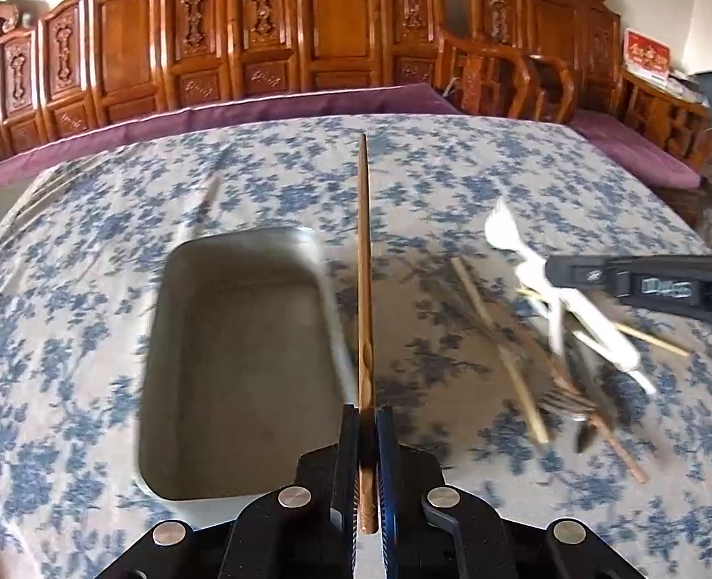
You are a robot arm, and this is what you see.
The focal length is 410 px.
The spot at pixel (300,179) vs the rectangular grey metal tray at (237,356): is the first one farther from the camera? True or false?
True
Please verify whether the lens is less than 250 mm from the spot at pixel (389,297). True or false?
False
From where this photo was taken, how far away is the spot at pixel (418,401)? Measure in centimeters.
26.2
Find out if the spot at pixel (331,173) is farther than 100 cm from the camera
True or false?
False
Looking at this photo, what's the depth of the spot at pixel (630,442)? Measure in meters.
0.230
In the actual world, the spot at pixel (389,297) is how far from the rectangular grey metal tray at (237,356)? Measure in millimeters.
133
